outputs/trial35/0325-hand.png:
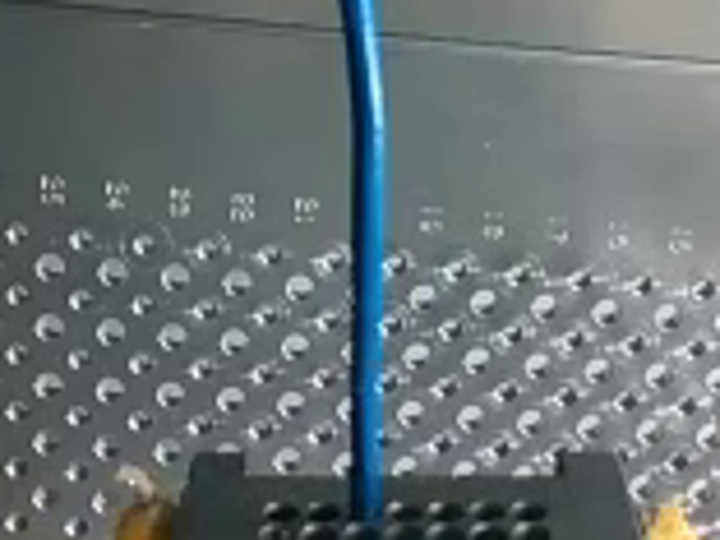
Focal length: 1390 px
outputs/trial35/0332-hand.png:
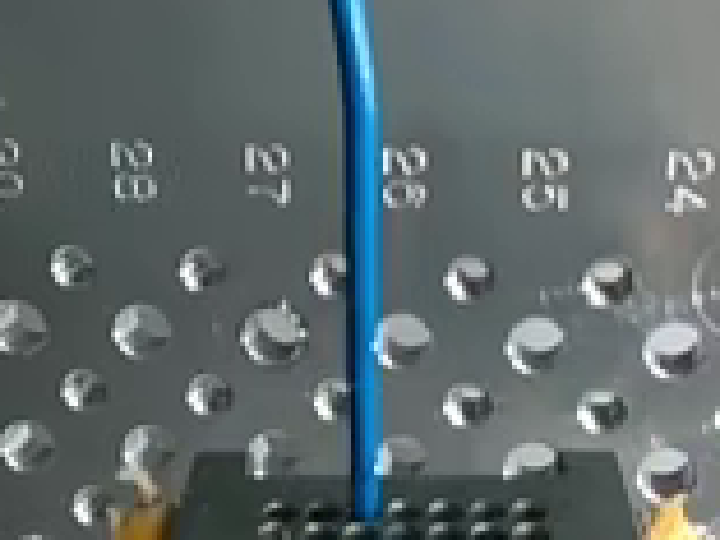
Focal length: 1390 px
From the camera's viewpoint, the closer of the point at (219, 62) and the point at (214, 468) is the point at (214, 468).
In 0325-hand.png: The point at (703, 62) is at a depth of 431 millimeters.
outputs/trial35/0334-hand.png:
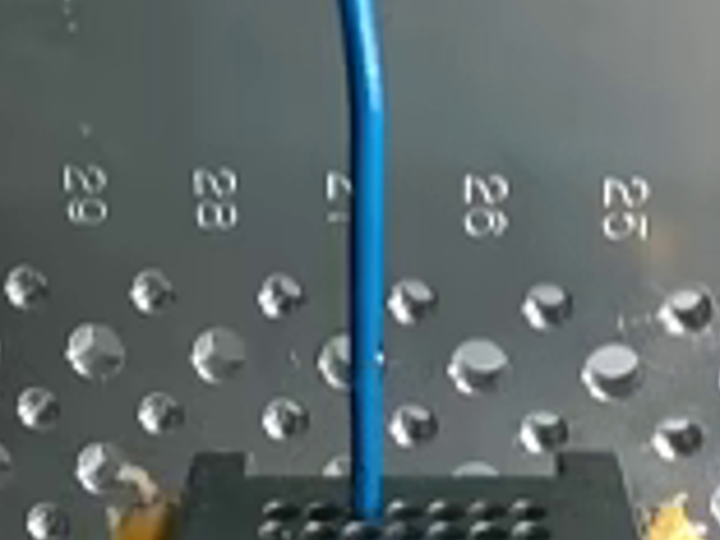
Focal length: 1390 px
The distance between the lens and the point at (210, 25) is 201 millimeters.
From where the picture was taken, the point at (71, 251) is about 214 millimeters away.
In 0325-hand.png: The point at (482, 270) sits 446 millimeters from the camera.
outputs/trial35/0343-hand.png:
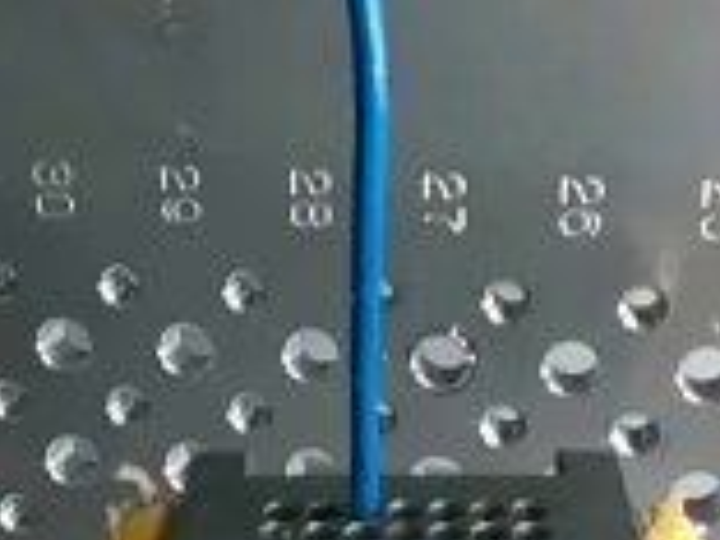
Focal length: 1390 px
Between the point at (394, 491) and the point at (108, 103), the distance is 103 millimeters.
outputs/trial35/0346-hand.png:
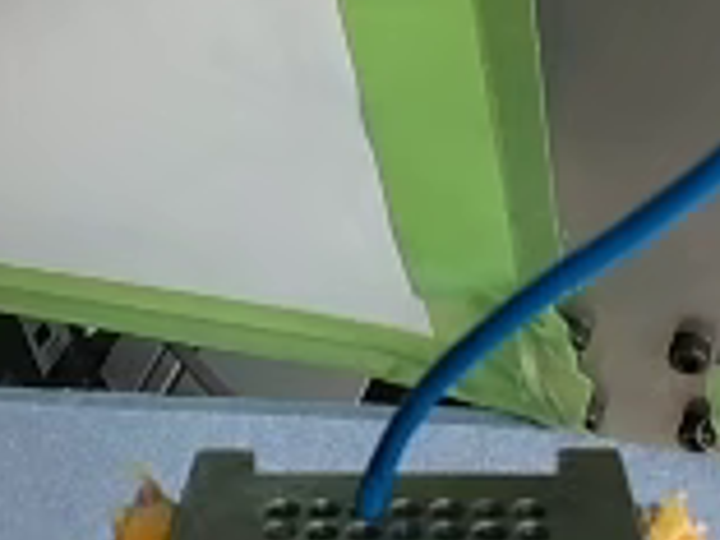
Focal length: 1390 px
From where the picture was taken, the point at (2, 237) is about 431 millimeters away.
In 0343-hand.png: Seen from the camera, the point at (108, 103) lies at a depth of 210 millimeters.
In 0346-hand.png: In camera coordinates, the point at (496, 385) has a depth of 382 millimeters.
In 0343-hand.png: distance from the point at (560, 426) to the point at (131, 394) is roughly 69 millimeters
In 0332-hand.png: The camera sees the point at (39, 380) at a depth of 218 millimeters.
